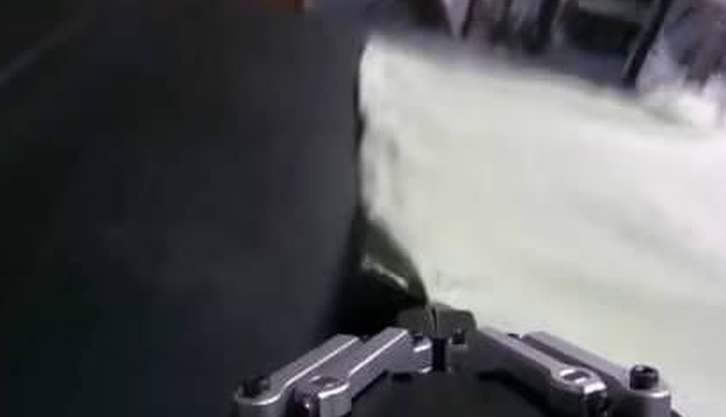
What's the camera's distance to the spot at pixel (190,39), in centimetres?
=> It's roughly 52.3 centimeters from the lens.
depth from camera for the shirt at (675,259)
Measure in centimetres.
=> I'd say 37.4 centimeters.
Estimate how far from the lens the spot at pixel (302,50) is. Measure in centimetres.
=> Maybe 55.4 centimeters.
